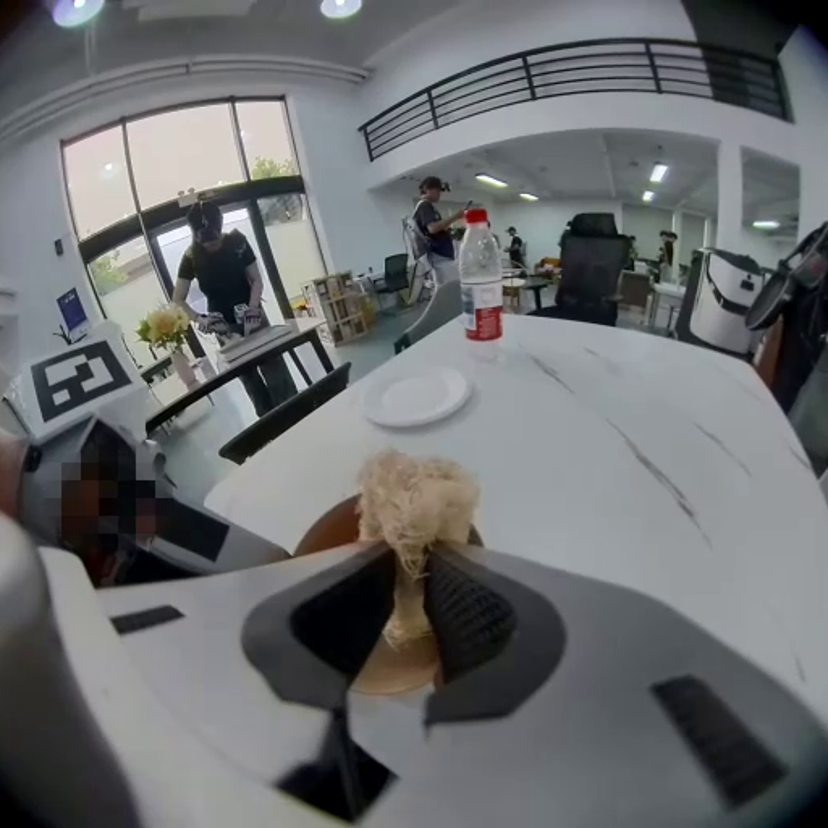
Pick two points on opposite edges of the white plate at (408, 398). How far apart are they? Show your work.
Physical size ≈ 14.4 cm
Edge pixels: (362, 402), (469, 392)
Size in the image = √((469 - 362)² + (402 - 392)²) = 107 px
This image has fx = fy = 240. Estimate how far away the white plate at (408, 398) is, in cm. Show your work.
Depth = focal length × physical size / size in the image = 240 × 14.4 / 107 = 32.3 cm
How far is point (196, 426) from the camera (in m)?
2.215
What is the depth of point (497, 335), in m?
0.357
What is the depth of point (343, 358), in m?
2.684
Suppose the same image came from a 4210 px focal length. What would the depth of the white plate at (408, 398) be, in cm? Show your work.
Depth = focal length × physical size / size in the image = 4210 × 14.4 / 107 = 566.6 cm
